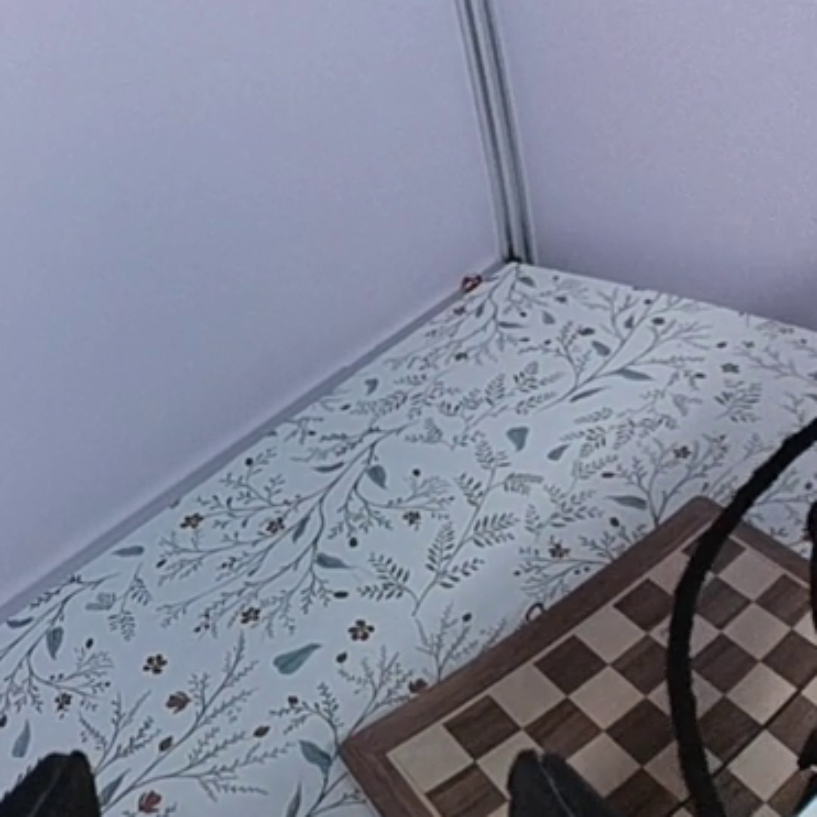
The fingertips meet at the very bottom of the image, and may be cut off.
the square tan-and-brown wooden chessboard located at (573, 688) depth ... 0.364 meters.
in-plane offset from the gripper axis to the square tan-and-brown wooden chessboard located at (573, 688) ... 0.144 meters to the right, 0.201 meters down.
